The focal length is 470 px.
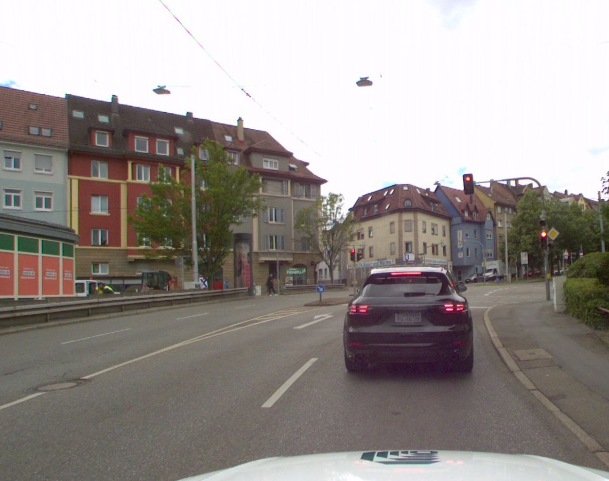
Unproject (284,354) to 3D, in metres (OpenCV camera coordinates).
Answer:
(-0.30, 2.15, 9.02)

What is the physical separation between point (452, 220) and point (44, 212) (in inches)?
2200

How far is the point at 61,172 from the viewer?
1946 inches

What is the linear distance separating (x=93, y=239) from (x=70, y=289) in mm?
35298

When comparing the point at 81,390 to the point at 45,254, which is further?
the point at 45,254

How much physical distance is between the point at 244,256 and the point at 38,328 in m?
21.0

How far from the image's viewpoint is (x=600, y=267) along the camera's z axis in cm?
1462

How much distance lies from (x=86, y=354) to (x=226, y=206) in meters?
22.5

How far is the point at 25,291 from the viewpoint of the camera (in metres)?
19.4

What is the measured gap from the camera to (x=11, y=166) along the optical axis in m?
48.2

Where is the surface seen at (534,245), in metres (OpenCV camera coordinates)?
(31.45, 0.61, 59.49)

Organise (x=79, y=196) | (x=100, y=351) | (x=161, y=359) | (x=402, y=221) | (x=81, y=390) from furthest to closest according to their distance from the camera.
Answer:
1. (x=402, y=221)
2. (x=79, y=196)
3. (x=100, y=351)
4. (x=161, y=359)
5. (x=81, y=390)

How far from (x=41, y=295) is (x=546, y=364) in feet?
62.4

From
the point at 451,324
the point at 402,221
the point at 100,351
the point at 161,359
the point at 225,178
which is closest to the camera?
the point at 451,324

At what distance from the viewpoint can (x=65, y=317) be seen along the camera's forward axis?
1826cm

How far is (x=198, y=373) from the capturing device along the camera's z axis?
771 cm

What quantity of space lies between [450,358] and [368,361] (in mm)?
1214

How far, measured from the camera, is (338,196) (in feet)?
175

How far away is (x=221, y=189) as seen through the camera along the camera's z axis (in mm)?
30372

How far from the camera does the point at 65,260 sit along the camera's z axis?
21859 millimetres

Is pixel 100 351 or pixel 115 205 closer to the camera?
pixel 100 351

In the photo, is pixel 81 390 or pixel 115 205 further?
pixel 115 205

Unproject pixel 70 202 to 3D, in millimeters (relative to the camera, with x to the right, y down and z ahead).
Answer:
(-21023, -3226, 49501)
